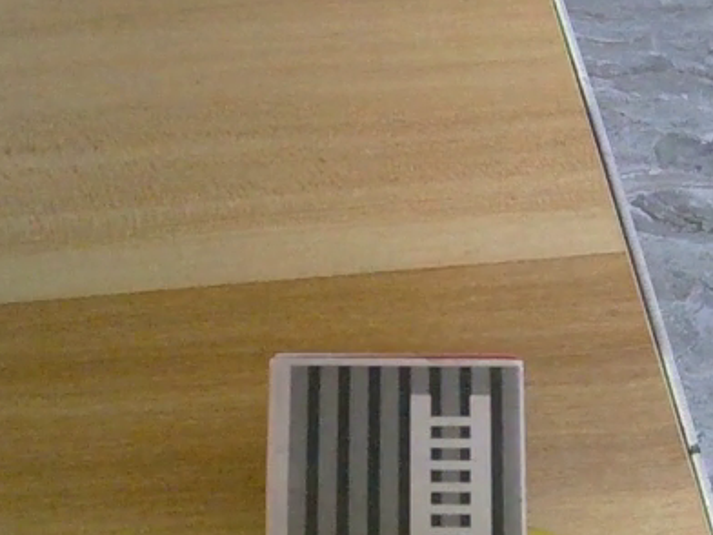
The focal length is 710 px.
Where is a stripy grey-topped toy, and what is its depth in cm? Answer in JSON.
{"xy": [395, 494], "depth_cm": 7.0}
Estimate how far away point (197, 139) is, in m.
0.141
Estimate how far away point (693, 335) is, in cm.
30.2
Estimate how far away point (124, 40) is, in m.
0.152
